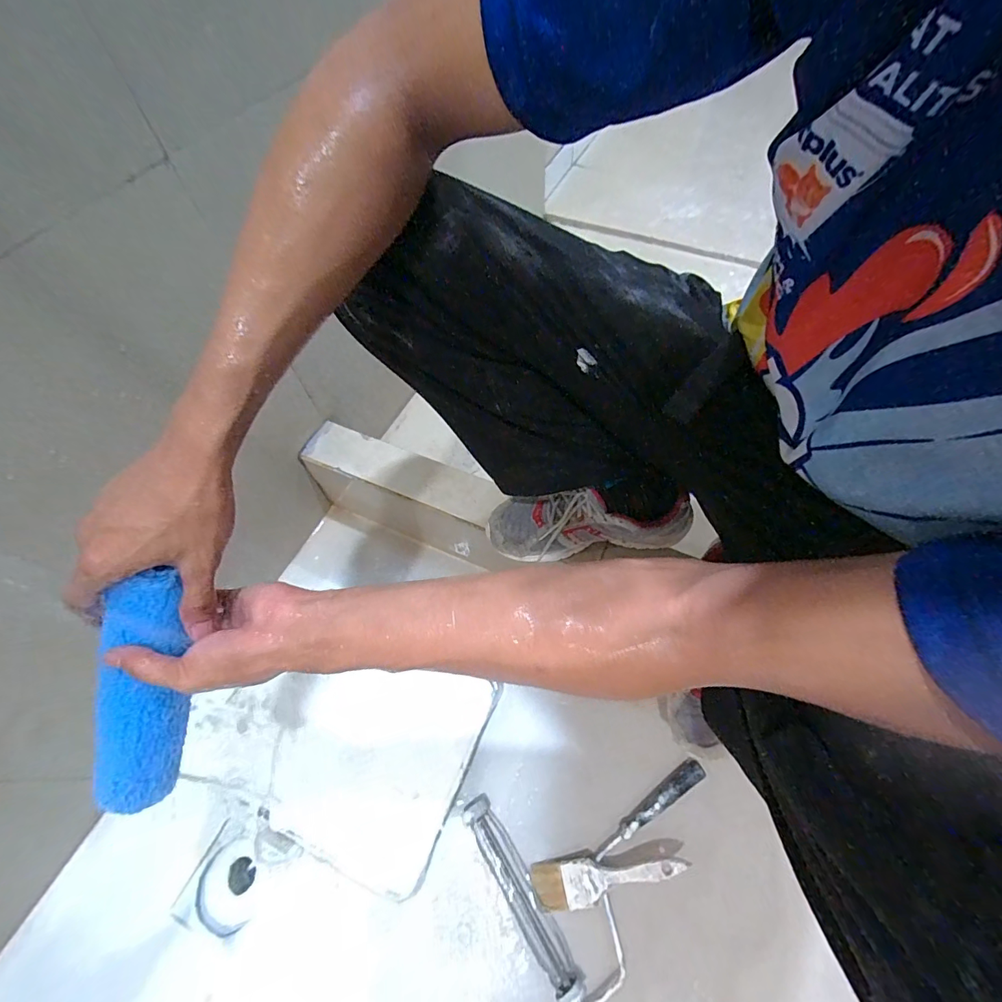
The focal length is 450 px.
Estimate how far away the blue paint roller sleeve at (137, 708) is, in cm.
35.1
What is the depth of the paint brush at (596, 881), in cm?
58.3
